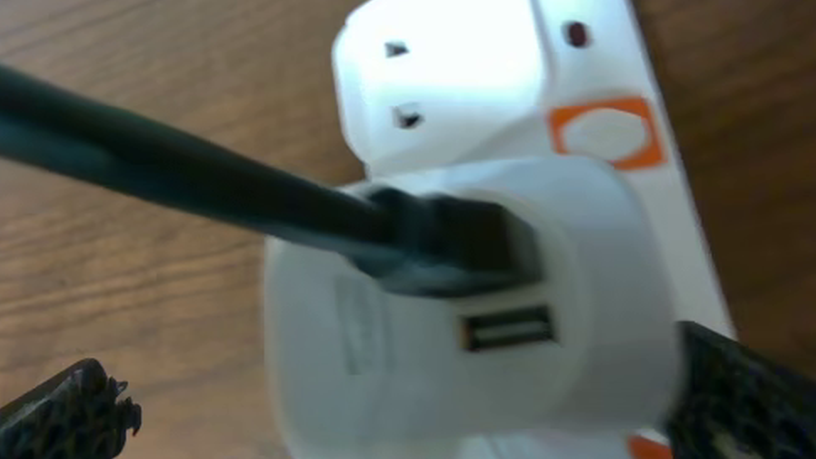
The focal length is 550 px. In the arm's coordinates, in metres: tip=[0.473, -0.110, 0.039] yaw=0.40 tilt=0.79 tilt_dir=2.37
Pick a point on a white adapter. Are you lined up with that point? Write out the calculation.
White adapter: at (421, 337)
Going straight down, the gripper lands at: (365, 390)
Error right in the image ≈ 0.014 m
Error up in the image ≈ 0.009 m
Image right, in the arm's axes = (cos(yaw), sin(yaw)) = (cos(0.40), sin(0.40)) = (0.921, 0.389)
Image up, in the arm's axes = (-sin(yaw), cos(yaw)) = (-0.389, 0.921)
Move = error right × image right + error up × image up = 0.014 × (0.921, 0.389) + 0.009 × (-0.389, 0.921) = (0.009, 0.014) m
Goal = tip + move = (0.473, -0.110) + (0.009, 0.014) = (0.482, -0.096) m
Length of the move = √(0.009² + 0.014²) = 0.017 m
Lined up (within 0.02 m)? 0.017 < 0.02, so yes
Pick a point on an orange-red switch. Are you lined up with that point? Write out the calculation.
Orange-red switch: at (606, 130)
Going straight down, the gripper lands at: (365, 390)
Error right in the image ≈ 0.044 m
Error up in the image ≈ 0.051 m
Image right, in the arm's axes = (cos(yaw), sin(yaw)) = (cos(0.40), sin(0.40)) = (0.921, 0.389)
Image up, in the arm's axes = (-sin(yaw), cos(yaw)) = (-0.389, 0.921)
Move = error right × image right + error up × image up = 0.044 × (0.921, 0.389) + 0.051 × (-0.389, 0.921) = (0.021, 0.064) m
Goal = tip + move = (0.473, -0.110) + (0.021, 0.064) = (0.494, -0.046) m
Length of the move = √(0.021² + 0.064²) = 0.067 m
Lined up (within 0.02 m)? 0.067 ≥ 0.02, so no
